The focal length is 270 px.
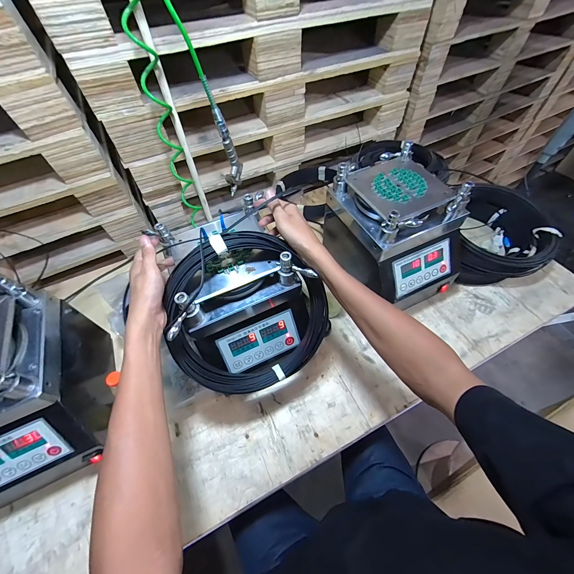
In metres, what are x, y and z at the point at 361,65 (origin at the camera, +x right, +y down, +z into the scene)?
(0.237, -0.709, 0.854)

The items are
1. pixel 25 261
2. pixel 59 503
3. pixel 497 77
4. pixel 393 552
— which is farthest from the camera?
pixel 497 77

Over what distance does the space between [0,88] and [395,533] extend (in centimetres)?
104.3

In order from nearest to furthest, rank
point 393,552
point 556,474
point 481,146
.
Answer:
1. point 556,474
2. point 393,552
3. point 481,146

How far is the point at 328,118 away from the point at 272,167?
0.850 ft

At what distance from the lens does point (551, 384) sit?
1295 mm

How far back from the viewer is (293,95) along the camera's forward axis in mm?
817

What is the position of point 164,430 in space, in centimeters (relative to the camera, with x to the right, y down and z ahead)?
(-14.8, 17.2, 32.1)

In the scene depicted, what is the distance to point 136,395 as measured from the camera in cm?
31.8

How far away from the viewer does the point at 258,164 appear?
94.4 centimetres

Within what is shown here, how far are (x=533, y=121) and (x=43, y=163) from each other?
219.4 centimetres

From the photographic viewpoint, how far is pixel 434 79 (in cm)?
100.2

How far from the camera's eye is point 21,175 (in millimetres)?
717

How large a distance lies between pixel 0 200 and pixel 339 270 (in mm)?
934

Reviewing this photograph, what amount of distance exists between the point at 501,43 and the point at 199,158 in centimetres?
127.5

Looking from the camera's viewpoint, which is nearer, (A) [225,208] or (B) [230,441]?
(B) [230,441]

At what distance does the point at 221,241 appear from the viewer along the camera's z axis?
0.430m

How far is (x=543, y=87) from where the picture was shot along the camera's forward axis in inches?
51.44

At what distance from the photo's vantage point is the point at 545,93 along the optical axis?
4.353 ft

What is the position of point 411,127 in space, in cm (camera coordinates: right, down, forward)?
(52.6, -67.7, 112.7)

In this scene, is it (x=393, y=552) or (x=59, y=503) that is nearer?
(x=393, y=552)

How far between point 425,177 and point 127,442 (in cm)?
68.7

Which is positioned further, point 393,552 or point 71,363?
point 71,363
